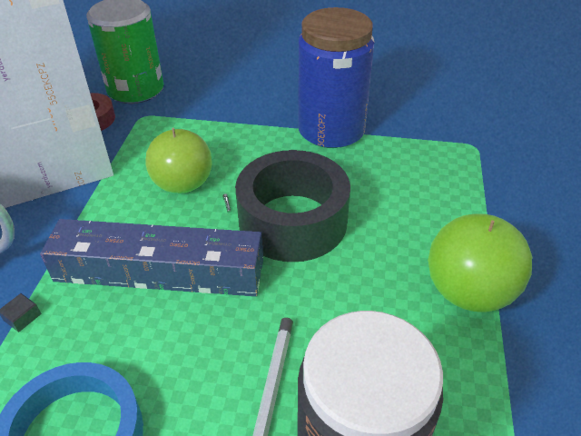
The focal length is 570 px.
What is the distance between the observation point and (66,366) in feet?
1.419

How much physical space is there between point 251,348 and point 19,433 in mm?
180

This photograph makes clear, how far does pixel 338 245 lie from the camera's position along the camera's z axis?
0.552 m

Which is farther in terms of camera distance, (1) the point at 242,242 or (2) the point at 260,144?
(2) the point at 260,144

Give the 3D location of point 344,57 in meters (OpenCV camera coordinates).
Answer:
(0.054, -0.161, 0.576)

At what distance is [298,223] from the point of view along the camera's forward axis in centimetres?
50.6

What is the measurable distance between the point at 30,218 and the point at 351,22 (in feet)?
1.263

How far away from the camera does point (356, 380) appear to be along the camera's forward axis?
1.010 ft

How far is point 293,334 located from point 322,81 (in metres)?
0.269

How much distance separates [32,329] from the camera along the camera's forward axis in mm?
485

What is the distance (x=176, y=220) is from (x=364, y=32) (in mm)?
267

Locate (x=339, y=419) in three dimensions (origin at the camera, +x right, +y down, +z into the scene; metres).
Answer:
(0.025, 0.103, 0.293)

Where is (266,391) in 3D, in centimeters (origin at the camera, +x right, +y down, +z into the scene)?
(-1.8, 13.1, 43.2)

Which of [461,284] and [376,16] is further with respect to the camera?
[376,16]

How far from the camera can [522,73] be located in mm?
779

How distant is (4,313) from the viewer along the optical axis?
0.477 m

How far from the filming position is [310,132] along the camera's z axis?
651 mm

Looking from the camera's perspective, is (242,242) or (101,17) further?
(101,17)

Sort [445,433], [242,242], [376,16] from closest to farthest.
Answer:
[445,433] < [242,242] < [376,16]

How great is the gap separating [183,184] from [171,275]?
114 mm

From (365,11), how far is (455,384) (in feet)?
2.163

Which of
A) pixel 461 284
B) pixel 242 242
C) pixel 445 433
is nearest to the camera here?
pixel 445 433

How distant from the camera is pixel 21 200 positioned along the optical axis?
0.595 metres
